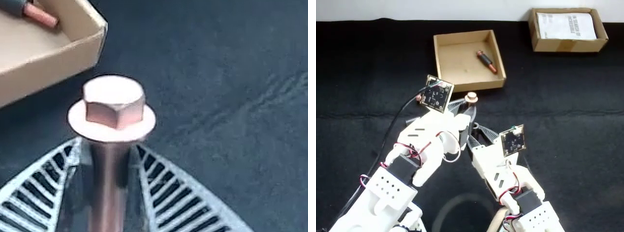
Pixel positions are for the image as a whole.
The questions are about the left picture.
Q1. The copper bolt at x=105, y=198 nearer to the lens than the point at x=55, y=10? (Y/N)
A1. Y

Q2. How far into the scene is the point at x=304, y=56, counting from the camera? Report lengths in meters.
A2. 0.406 meters

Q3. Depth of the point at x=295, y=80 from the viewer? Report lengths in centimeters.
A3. 38.6 centimeters

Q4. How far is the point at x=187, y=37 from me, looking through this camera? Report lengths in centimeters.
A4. 38.2 centimeters

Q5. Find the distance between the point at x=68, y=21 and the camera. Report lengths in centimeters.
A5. 33.2 centimeters

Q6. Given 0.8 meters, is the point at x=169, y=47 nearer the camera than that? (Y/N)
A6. Y

